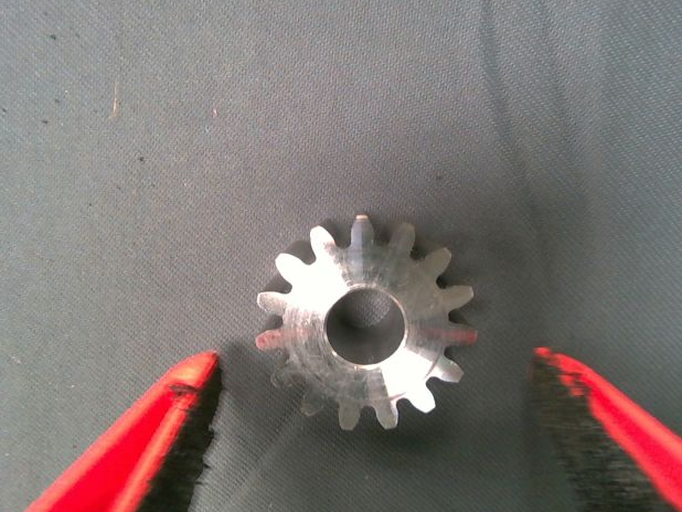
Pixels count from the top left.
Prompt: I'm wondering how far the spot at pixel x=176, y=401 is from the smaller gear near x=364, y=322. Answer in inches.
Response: 1.8

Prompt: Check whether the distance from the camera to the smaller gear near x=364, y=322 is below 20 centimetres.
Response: yes

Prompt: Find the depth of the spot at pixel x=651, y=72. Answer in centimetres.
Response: 9.7

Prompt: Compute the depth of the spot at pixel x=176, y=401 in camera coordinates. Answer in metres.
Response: 0.076

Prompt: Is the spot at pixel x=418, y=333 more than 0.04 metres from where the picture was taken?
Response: yes

